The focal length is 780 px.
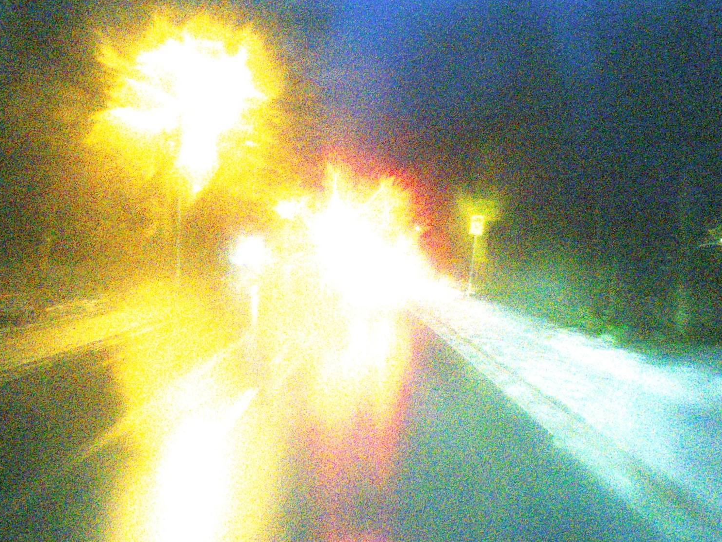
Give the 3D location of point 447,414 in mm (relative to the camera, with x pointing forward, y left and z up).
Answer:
(8090, -891, -1416)

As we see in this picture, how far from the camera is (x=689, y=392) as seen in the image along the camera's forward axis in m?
8.75

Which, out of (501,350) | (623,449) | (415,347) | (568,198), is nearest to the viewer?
(623,449)

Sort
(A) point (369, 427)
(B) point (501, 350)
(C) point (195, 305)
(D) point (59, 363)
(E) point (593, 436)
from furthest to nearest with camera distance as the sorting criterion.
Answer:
(C) point (195, 305), (B) point (501, 350), (D) point (59, 363), (A) point (369, 427), (E) point (593, 436)

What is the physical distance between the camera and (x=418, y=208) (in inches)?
1046

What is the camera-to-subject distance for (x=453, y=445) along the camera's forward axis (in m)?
6.77

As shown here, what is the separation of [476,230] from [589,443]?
2005 cm

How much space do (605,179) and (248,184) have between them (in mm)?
31551

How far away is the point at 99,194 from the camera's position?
2207cm

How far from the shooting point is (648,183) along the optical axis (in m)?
29.3

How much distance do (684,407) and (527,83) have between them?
1006cm

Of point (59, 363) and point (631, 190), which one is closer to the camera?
point (59, 363)

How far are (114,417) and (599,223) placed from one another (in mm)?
24259

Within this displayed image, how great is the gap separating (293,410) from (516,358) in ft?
15.9

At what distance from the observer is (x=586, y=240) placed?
2376cm

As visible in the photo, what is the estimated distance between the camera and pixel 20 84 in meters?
18.9

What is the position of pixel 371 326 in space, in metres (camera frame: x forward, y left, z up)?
(22.52, -0.30, -1.51)

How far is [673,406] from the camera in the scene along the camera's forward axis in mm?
8037

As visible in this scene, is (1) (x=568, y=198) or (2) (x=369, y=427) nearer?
(2) (x=369, y=427)

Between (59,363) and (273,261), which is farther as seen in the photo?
(273,261)

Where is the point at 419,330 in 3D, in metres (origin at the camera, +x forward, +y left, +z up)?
(17.39, -1.31, -1.27)

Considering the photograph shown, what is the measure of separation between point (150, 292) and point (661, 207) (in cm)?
1533

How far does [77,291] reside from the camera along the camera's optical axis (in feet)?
74.2
